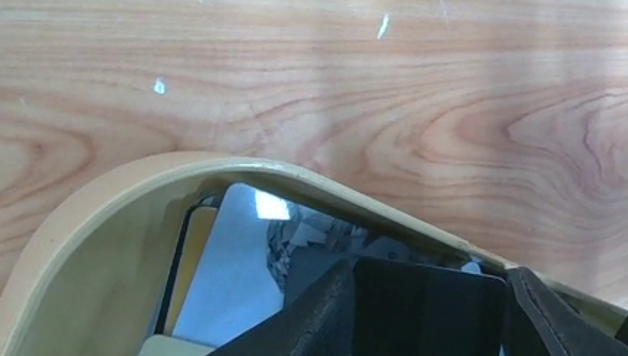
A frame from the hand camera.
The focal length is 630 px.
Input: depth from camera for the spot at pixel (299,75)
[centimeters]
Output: That's 17 centimeters.
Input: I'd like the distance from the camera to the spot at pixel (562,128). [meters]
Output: The camera is 0.22 meters from the spot at pixel (562,128).
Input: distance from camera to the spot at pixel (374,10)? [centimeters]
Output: Maybe 18 centimeters.
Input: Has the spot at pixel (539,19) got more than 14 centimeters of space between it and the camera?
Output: Yes
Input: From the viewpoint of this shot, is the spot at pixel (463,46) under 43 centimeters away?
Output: Yes
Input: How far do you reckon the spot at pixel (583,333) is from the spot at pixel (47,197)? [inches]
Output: 5 inches or so.
